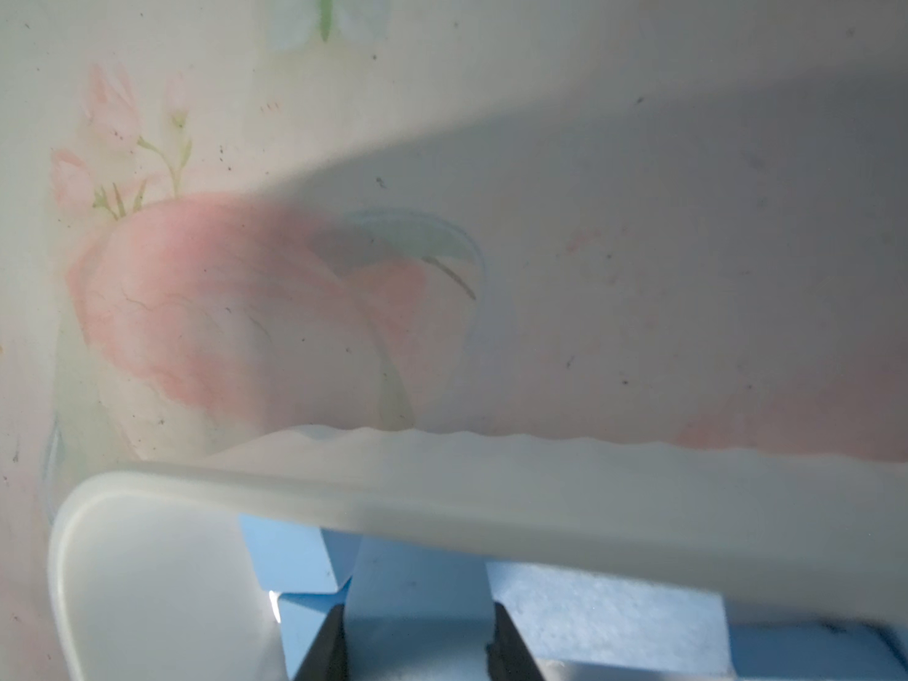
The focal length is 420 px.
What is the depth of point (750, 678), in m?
0.09
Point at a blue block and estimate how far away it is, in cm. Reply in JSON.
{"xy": [417, 604], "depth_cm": 8.2}
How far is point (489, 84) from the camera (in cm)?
10.2
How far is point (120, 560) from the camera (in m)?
0.11
